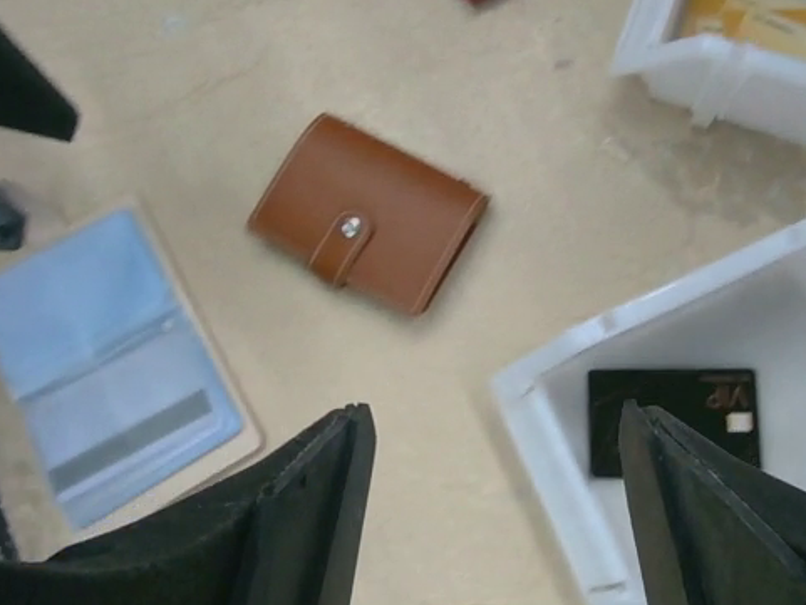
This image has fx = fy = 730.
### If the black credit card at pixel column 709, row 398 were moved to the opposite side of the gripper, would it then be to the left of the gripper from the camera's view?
yes

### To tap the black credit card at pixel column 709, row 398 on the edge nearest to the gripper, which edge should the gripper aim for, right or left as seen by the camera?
left

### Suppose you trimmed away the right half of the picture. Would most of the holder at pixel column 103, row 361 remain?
yes

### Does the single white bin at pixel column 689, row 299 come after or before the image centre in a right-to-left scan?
before

